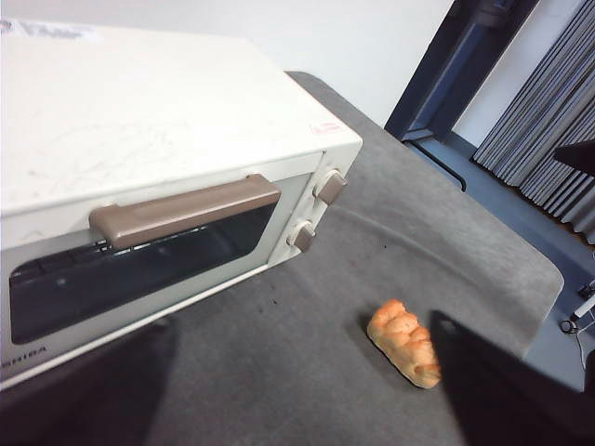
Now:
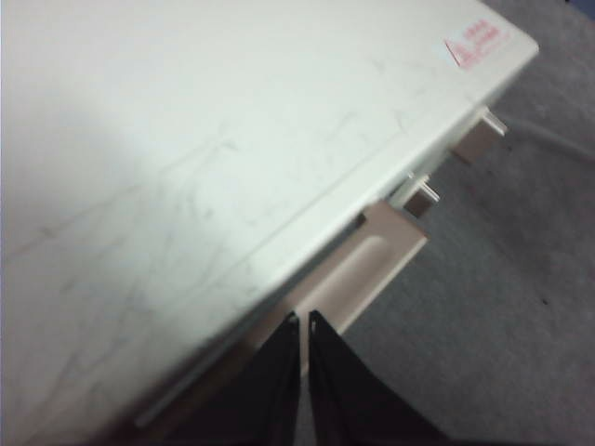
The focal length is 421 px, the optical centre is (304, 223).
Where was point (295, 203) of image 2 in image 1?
[212, 152]
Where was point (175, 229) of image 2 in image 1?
[152, 143]
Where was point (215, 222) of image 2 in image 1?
[171, 146]
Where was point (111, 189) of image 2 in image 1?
[125, 124]
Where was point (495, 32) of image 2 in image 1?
[338, 127]
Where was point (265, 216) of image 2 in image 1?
[196, 151]
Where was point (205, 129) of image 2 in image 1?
[175, 118]
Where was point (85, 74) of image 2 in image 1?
[122, 87]
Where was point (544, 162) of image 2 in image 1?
[409, 259]
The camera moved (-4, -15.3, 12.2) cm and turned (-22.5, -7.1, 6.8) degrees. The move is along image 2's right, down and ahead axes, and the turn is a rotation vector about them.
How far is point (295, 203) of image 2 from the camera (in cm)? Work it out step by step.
Same point in image 1: (212, 152)
Lens distortion: small
With the camera's turn undone = (212, 152) rotated by (22.5, 7.1, -6.8) degrees = (237, -26)
Disparity in y = -26 - 203 = -229 px
Pixels from centre = -26 - 223 = -249 px
Depth = (focal length * move down - pixels from centre * move ahead) / disparity = (421 * (-15.3) - (-249) * 12.2) / (-229) = (-6441.3 - (-3037.8)) / (-229) = -3403.5 / (-229) = 14.9 cm
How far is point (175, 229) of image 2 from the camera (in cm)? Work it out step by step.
Same point in image 1: (152, 143)
Lens distortion: small
With the camera's turn undone = (152, 143) rotated by (22.5, 7.1, -6.8) degrees = (170, -25)
Disparity in y = -25 - 229 = -254 px
Pixels from centre = -25 - 223 = -248 px
Depth = (focal length * move down - pixels from centre * move ahead) / disparity = (421 * (-15.3) - (-248) * 12.2) / (-254) = (-6441.3 - (-3025.6)) / (-254) = -3415.7 / (-254) = 13.4 cm
